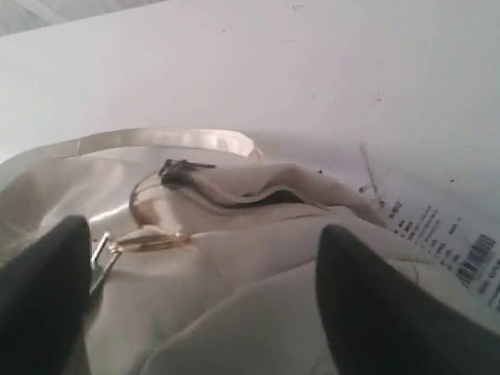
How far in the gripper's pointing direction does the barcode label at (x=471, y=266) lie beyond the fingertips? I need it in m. 0.105 m
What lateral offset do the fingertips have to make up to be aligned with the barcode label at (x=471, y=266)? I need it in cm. right by 14.6 cm
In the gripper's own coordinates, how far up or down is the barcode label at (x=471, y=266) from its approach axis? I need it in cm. down by 8.3 cm
